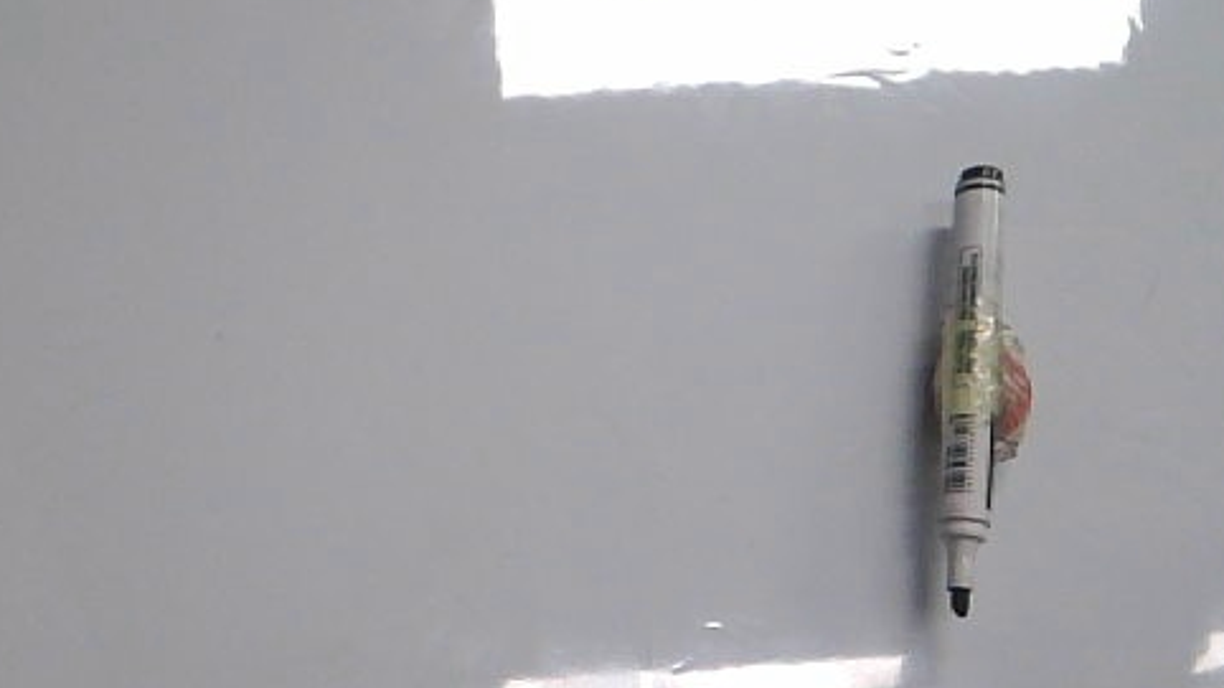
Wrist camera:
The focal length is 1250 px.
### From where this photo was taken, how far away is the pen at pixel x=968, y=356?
35.8 centimeters

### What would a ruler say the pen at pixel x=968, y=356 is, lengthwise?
13.5 centimeters

